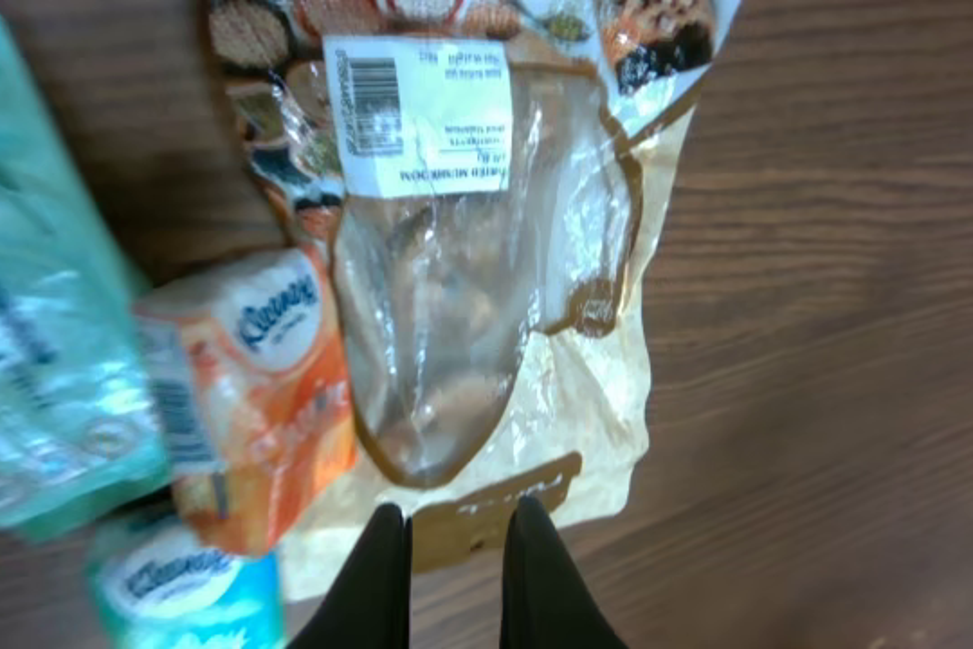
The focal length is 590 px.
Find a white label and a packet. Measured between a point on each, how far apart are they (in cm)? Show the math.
White label: at (418, 89), depth ≈ 14.9 cm
Packet: at (244, 350), depth ≈ 14.8 cm
Offset across the image ≈ 8.0 cm
Depth offset = 14.9 − 14.8 = 0.1 cm
Total distance = √(offset across the image² + depth offset²) = √(8.0² + 0.1²) = 8.0 cm
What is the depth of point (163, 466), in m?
0.178
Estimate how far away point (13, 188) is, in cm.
13.1
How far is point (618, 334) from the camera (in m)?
0.230
